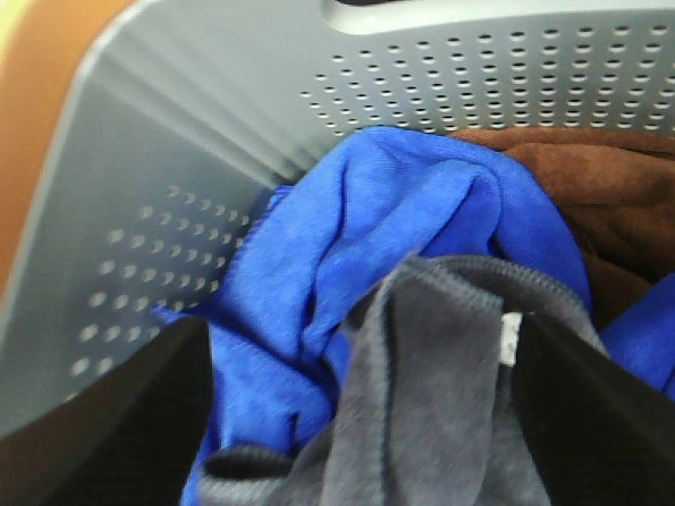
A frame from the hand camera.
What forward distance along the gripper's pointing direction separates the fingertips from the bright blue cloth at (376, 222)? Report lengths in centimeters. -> Estimated 11 centimeters.
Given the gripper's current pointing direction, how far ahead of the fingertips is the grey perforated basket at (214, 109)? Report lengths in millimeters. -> I'd say 109 millimeters.
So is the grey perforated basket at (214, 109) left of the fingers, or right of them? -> Pretty sure it's left.
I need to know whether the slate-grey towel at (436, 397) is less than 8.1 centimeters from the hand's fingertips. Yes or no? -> Yes.
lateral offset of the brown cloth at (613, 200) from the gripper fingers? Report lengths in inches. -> From here, 4 inches right.
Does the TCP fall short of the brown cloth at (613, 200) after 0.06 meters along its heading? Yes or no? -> Yes.
